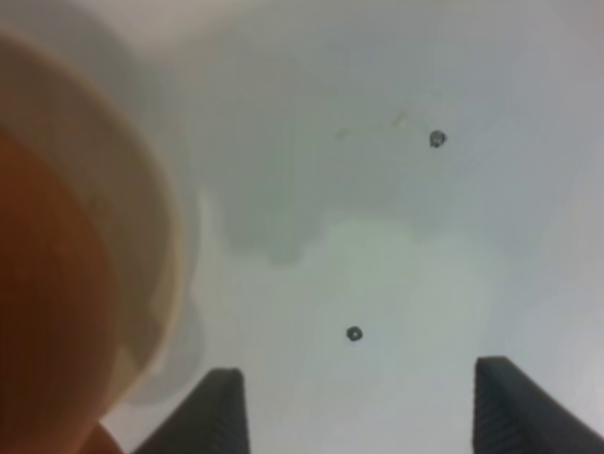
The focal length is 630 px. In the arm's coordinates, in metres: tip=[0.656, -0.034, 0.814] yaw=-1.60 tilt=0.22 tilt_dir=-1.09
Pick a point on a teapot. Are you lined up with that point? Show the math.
Teapot: pixel (41, 325)
Going straight down, the gripper lands at: (296, 287)
Offset right in the image ≈ -0.063 m
Offset up in the image ≈ -0.004 m
Image right, in the arm's axes = (cos(yaw), sin(yaw)) = (cos(-1.60), sin(-1.60)) = (-0.029, -1.000)
Image up, in the arm's axes = (-sin(yaw), cos(yaw)) = (1.000, -0.029)
Move = offset right × image right + offset up × image up = -0.063 × (-0.029, -1.000) + (-0.004) × (1.000, -0.029) = (-0.002, 0.063) m
Target = tip + move = (0.656, -0.034) + (-0.002, 0.063) = (0.654, 0.029) m
Distance to move = √((-0.002)² + 0.063²) = 0.063 m
Lined up (within 0.02 m)? 0.063 ≥ 0.02, so no
